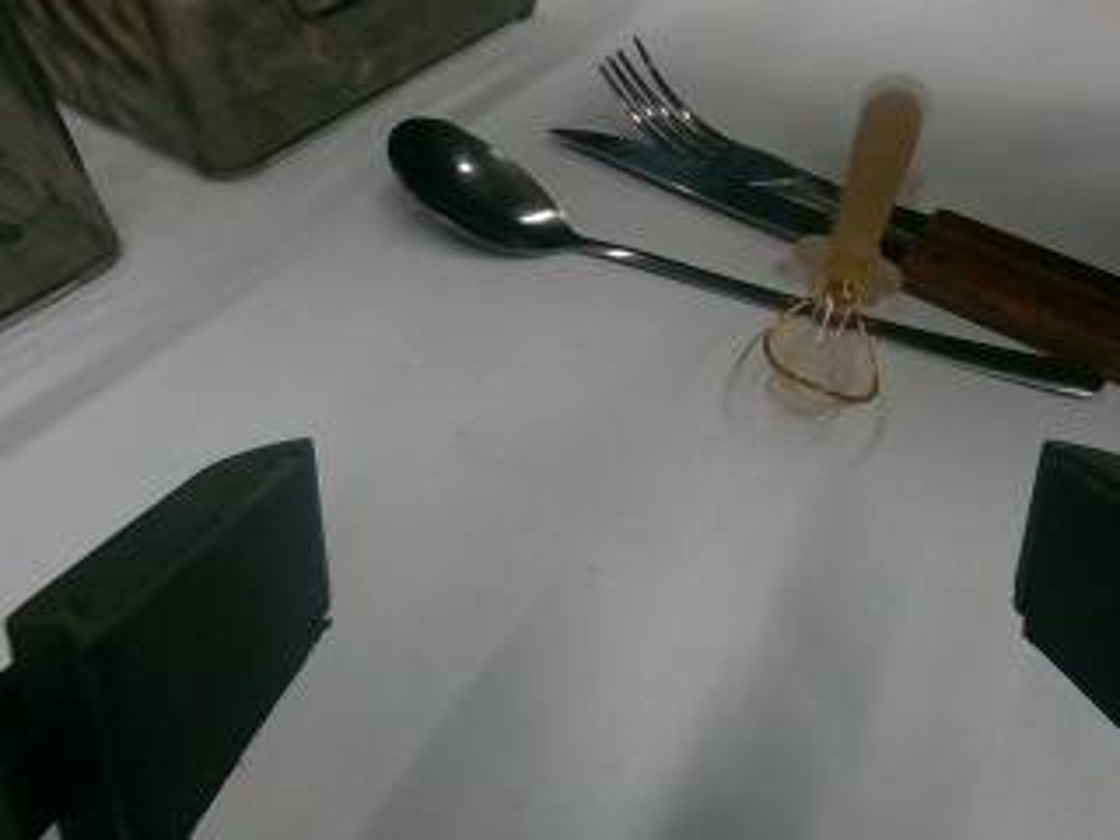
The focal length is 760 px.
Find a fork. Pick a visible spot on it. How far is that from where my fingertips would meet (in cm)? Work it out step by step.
Where the fingertips would meet: at (666, 470), depth ≈ 11.4 cm
Fork: at (656, 110), depth ≈ 23.6 cm
Ahead = object depth - fingertip depth = 23.6 - 11.4 = 12.2 cm
Right of the fingertips ≈ 0.7 cm
Down from the fingertips ≈ -10.4 cm
Total distance = √(ahead² + right² + down²) = √(12.2² + 0.7² + (-10.4)²) = 16.0 cm
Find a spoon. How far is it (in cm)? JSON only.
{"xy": [460, 176], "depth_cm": 18.9}
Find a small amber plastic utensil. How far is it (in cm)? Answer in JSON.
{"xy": [817, 341], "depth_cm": 18.5}
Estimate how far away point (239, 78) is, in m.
0.191
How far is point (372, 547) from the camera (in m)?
0.142
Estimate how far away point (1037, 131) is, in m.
0.264
